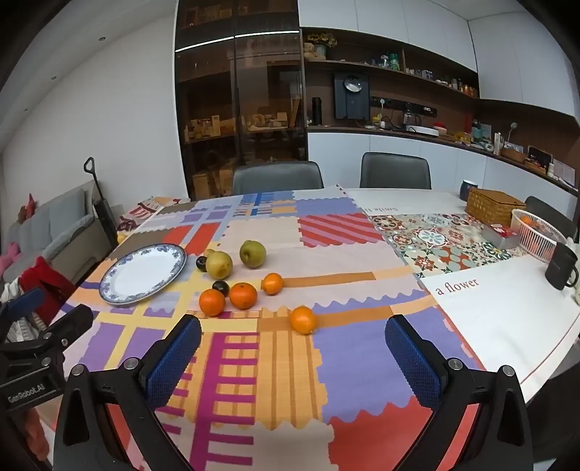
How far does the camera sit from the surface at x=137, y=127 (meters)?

Depth: 1.341 m.

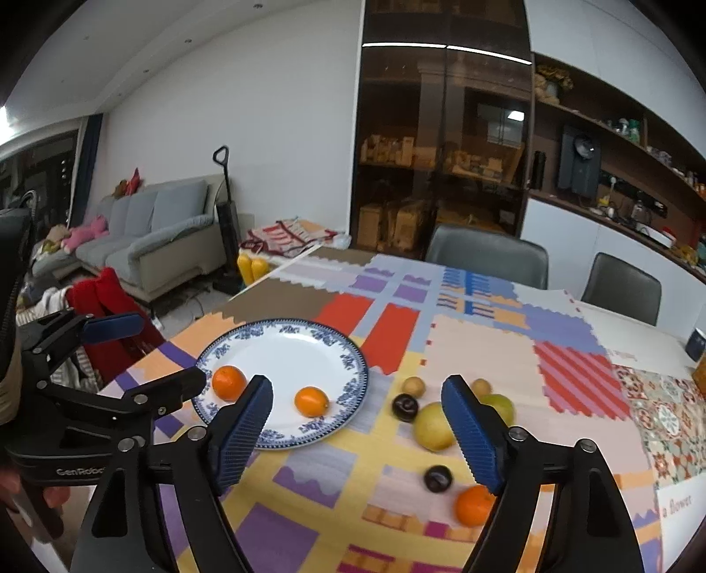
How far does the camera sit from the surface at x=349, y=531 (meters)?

Depth: 0.162 m.

